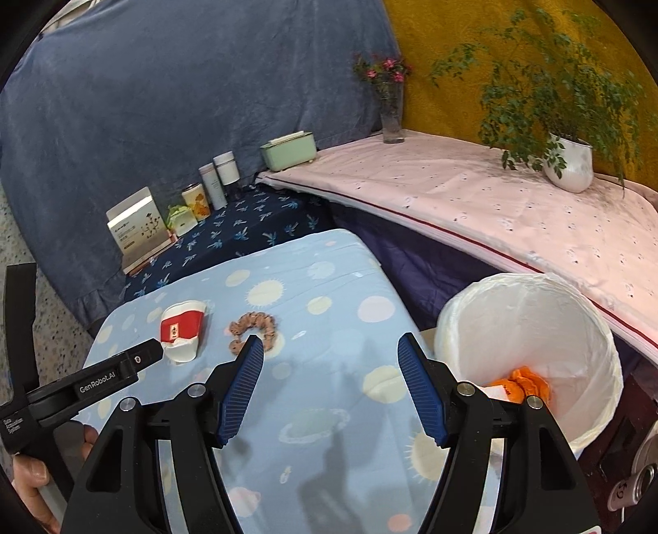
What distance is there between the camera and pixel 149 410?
64 millimetres

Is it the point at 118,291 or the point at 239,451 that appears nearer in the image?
the point at 239,451

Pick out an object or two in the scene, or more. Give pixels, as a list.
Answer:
- white potted plant (569, 162)

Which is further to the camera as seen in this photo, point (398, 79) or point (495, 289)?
point (398, 79)

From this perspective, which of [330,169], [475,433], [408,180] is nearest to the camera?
[475,433]

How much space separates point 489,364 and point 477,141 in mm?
904

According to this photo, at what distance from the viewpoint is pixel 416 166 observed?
64.8cm

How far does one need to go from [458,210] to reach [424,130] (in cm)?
86.2

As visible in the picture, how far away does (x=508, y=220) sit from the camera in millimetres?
349

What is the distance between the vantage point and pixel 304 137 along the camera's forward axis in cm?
82.7

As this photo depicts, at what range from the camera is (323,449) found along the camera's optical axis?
196 millimetres

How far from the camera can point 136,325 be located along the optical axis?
41.0cm

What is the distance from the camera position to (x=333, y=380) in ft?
0.839

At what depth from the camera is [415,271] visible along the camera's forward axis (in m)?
0.724

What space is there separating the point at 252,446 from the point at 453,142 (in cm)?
113.8

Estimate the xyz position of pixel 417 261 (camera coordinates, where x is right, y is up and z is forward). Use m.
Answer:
(0.244, 0.043, 0.692)

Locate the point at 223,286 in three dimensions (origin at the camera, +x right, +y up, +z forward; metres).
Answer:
(-0.196, -0.020, 0.436)

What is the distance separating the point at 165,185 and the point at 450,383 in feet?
3.466
